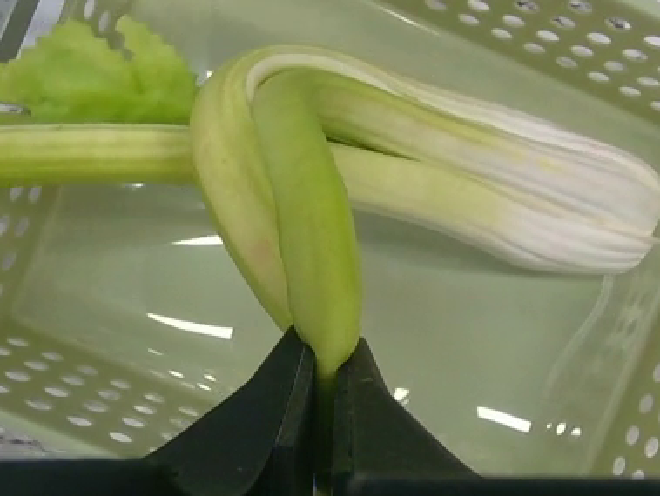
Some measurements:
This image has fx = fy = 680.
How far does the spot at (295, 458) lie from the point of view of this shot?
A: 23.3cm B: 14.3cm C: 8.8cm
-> C
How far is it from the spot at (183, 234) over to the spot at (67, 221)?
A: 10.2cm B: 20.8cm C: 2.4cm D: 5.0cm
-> D
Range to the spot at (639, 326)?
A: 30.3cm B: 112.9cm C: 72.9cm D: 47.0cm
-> A
